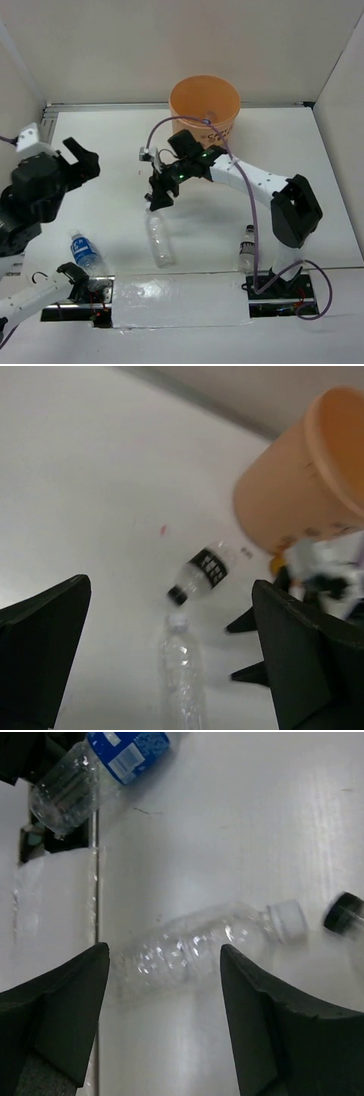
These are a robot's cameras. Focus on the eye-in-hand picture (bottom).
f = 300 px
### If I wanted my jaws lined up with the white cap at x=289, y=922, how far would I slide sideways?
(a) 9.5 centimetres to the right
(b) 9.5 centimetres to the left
(a) 9.5 centimetres to the right

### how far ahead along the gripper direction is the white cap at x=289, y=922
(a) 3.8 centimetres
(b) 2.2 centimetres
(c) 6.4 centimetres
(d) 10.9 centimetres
(c) 6.4 centimetres

